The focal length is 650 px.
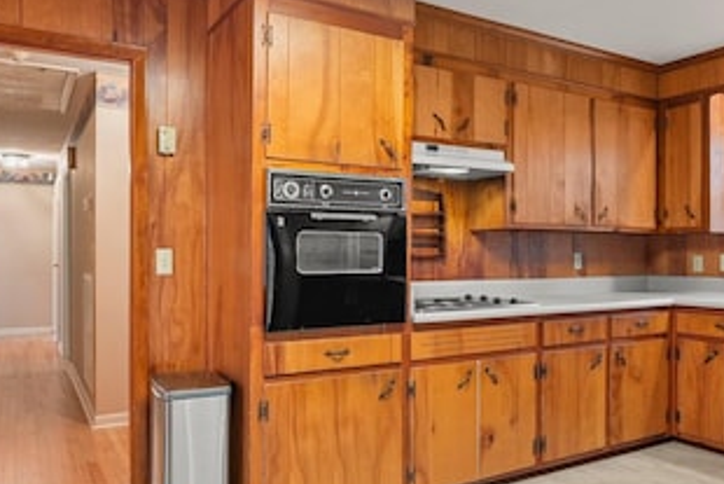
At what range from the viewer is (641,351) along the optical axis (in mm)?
3903

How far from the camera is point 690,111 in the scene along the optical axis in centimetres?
443

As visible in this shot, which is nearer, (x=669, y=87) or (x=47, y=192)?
(x=669, y=87)

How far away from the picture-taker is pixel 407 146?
303 centimetres

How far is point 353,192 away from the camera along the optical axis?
285 cm

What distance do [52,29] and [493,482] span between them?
3.03 metres

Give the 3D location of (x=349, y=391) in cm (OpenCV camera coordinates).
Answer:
(-5, 66, 283)

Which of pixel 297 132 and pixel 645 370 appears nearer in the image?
pixel 297 132

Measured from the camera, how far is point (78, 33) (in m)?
2.96

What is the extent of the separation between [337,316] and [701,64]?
3243mm

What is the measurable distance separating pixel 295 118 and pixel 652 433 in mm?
2961

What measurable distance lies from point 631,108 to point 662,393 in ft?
6.39

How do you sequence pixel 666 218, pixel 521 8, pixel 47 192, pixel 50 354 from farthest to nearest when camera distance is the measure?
1. pixel 47 192
2. pixel 50 354
3. pixel 666 218
4. pixel 521 8

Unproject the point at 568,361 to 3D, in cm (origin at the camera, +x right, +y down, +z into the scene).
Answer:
(116, 67, 356)

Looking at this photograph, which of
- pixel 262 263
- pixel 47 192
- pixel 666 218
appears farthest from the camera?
pixel 47 192

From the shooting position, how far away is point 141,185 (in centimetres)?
309

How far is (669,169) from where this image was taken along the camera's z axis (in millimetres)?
4549

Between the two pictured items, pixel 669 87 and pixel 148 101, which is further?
pixel 669 87

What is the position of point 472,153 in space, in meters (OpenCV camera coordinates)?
(0.61, -0.48, 3.53)

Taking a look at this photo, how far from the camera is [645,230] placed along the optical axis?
4.51 m

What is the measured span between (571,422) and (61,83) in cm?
463

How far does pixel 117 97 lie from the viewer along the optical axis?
4.83m

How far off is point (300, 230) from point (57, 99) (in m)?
4.21
